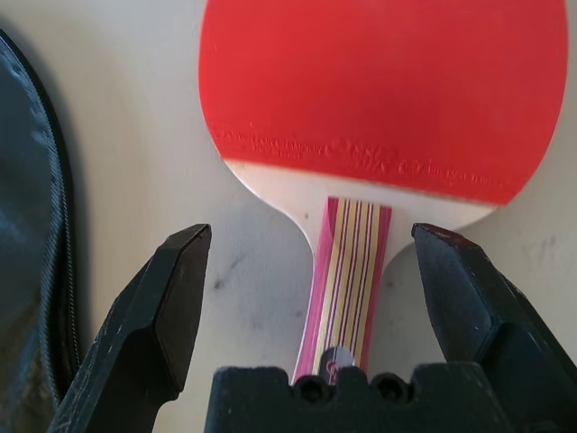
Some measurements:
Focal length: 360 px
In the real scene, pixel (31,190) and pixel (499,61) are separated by 7.9 inches, point to point.
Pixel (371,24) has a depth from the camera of 5.6 inches.
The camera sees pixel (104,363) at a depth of 2.7 inches.
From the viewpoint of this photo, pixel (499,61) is 5.4 inches away.
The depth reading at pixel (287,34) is 5.8 inches.
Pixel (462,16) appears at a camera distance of 5.5 inches.
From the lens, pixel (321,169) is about 5.5 inches away.
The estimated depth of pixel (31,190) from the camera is 6.0 inches.
